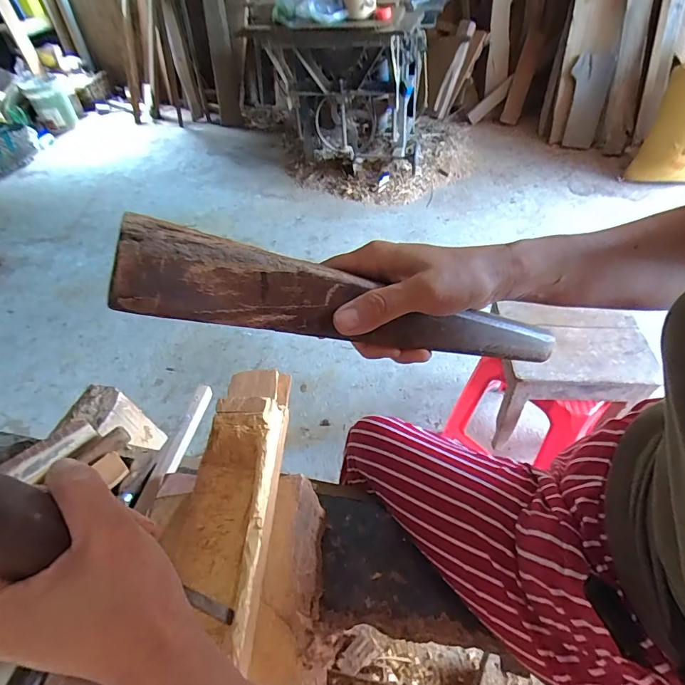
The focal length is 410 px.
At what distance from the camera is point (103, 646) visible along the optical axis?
0.590 feet

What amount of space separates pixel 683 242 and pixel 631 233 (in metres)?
0.032

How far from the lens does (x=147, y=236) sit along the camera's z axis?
200 millimetres

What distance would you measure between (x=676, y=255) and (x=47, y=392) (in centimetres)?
185.2

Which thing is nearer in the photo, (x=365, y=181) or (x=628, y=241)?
(x=628, y=241)

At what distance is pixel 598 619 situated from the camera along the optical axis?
11.61 inches

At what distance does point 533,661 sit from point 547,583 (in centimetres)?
12.6

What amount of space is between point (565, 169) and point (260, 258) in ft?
9.094

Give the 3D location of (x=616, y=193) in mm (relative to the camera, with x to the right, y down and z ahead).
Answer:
(1474, -801, 2199)

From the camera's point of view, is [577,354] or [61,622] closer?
[61,622]

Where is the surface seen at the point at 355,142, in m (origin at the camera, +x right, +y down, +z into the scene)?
(0.081, -1.222, 2.505)

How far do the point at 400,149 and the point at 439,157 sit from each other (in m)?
0.319

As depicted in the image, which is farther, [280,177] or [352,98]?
[280,177]

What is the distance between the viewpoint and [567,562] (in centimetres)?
32.0

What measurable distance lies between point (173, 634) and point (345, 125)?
98.10 inches

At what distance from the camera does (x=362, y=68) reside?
6.633 feet

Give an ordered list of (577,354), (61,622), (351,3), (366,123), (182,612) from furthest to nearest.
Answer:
(366,123)
(351,3)
(577,354)
(182,612)
(61,622)

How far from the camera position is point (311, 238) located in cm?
205.6

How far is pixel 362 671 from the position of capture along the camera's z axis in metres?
0.924

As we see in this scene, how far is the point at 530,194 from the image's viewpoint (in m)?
2.256

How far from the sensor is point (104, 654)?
0.591 ft

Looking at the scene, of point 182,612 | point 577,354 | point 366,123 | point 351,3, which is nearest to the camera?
point 182,612

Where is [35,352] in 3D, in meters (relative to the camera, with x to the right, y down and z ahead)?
(-1.240, 0.042, 1.657)
